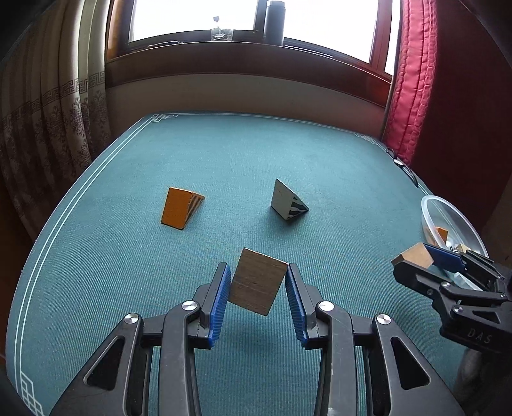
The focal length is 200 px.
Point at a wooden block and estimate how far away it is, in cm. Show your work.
Pixel: (258, 276)
Opposite edges: (234, 274), (278, 290)
Size in the image = √((278 − 234)² + (290 − 274)²) = 47 px
True size ≈ 2.9 cm
Distance from the camera = focal length × true size / size in the image = 200 × 2.9 / 47 = 12.3 cm
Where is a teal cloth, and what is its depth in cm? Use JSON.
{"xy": [104, 259], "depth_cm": 15.4}
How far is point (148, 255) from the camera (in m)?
0.17
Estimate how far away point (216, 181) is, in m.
0.27
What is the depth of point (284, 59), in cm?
46.6
